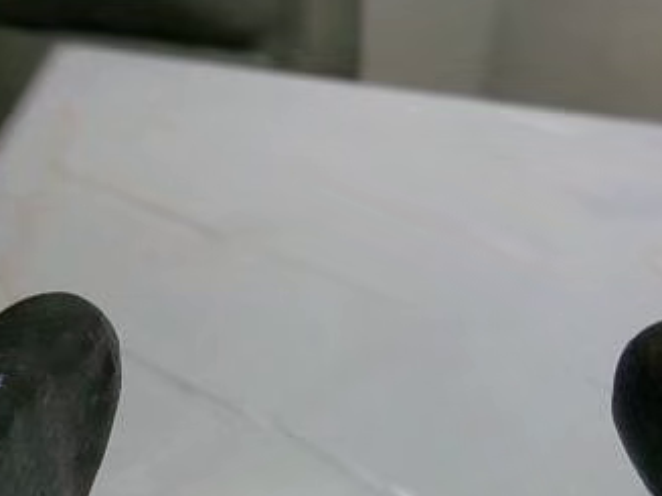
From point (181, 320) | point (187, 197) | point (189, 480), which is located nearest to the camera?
point (189, 480)

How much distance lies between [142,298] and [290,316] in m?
0.06

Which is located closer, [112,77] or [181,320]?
[181,320]

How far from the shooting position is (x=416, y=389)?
299 mm

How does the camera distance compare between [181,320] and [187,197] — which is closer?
[181,320]

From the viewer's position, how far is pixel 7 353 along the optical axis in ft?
0.26

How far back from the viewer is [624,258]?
46.5 centimetres

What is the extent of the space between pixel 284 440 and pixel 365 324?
91 millimetres

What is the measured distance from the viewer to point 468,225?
47.1 cm

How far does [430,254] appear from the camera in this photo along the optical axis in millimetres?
421

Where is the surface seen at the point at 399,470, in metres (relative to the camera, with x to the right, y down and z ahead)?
(0.022, 0.069, 0.254)

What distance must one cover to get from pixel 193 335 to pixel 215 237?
9.5 cm

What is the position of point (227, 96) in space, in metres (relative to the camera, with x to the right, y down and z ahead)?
(-0.084, -0.124, 0.671)

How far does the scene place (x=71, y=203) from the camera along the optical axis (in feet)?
1.32

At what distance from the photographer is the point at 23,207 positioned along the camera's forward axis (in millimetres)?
387

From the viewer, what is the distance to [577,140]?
2.402 ft

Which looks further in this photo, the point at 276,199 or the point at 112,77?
the point at 112,77

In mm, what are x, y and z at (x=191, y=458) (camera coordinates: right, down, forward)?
(-41, 62, 241)

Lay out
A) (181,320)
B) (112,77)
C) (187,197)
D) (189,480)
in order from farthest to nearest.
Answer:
1. (112,77)
2. (187,197)
3. (181,320)
4. (189,480)

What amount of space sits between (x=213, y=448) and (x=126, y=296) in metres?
0.10

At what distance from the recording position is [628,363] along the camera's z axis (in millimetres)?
100

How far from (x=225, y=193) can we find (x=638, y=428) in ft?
1.21

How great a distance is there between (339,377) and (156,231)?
137 mm
